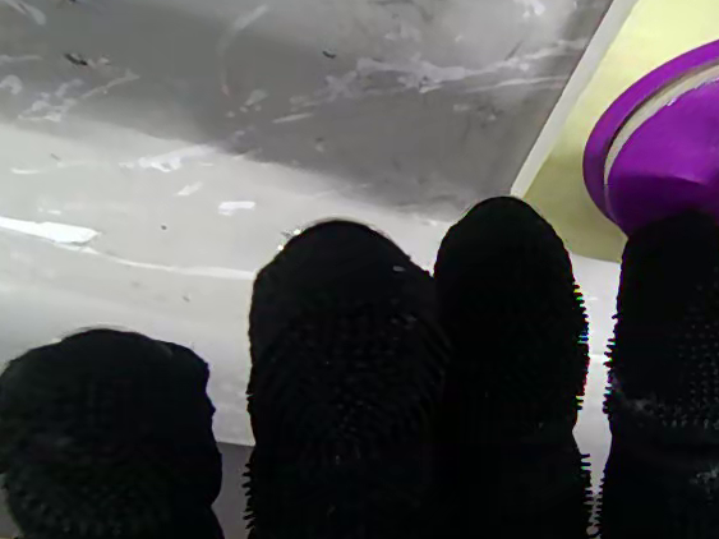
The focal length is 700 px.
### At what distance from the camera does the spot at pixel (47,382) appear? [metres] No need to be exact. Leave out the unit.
0.08

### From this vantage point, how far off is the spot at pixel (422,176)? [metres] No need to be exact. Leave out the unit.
0.11

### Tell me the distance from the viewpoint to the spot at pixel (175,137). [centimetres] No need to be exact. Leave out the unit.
11

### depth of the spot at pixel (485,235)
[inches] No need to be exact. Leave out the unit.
3

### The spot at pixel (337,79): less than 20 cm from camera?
yep

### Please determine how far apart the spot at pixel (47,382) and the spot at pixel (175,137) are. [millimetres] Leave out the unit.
46

